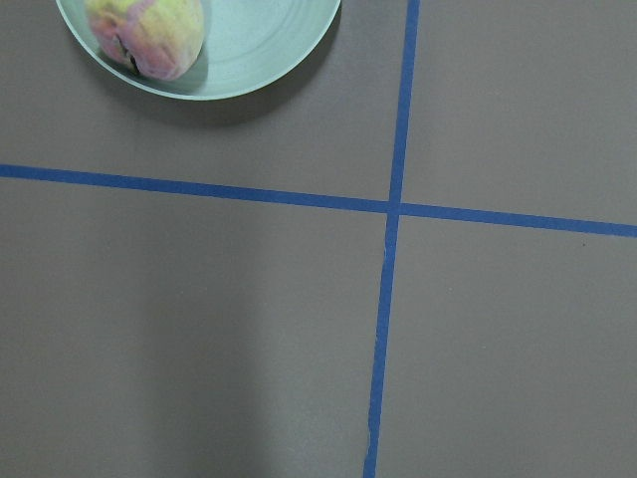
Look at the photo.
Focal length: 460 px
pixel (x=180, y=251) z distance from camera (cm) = 37.8
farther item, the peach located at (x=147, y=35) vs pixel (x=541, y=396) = pixel (x=541, y=396)
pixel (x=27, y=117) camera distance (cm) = 37.0
